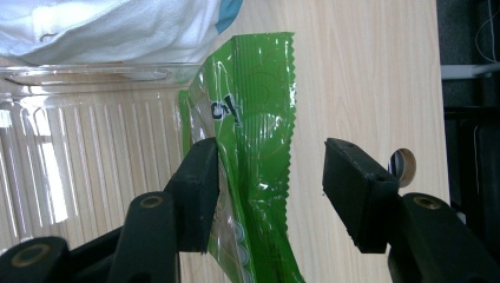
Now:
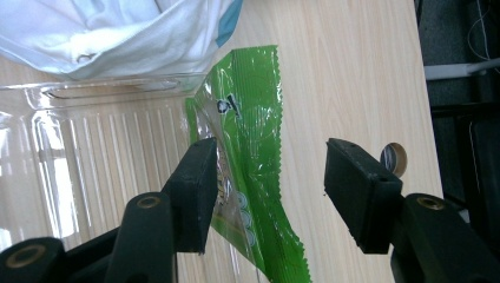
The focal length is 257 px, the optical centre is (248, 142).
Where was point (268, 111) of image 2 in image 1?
[277, 119]
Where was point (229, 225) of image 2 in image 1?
[221, 247]
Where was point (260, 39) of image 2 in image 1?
[265, 27]
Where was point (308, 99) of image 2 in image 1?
[315, 97]
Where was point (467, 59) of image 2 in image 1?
[473, 60]
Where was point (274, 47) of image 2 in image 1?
[289, 35]
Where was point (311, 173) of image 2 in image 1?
[314, 179]
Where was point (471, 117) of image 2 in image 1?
[476, 121]
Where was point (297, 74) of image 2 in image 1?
[305, 69]
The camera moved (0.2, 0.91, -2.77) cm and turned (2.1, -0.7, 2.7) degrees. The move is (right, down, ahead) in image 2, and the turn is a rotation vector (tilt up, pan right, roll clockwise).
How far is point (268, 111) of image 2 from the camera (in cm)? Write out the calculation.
Same point in image 1: (277, 119)
Lens distortion: small
Without the rotation = (277, 119) rotated by (-2.1, 0.7, -2.7) degrees = (279, 127)
Parallax in y = 127 - 111 = 16 px
Pixels from centre = 127 - 142 = -15 px
Depth = (focal length * move down - pixels from centre * move ahead) / parallax = (257 * 0.91 - (-15) * (-2.77)) / 16 = (233.87 - 41.55) / 16 = 192.32 / 16 = 12.0 cm
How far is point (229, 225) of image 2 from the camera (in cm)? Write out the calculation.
Same point in image 1: (221, 247)
Lens distortion: small
Without the rotation = (221, 247) rotated by (-2.1, 0.7, -2.7) degrees = (229, 259)
Parallax in y = 259 - 225 = 34 px
Pixels from centre = 259 - 142 = 117 px
Depth = (focal length * move down - pixels from centre * move ahead) / parallax = (257 * 0.91 - 117 * (-2.77)) / 34 = (233.87 - (-324.09)) / 34 = 557.96 / 34 = 16.4 cm
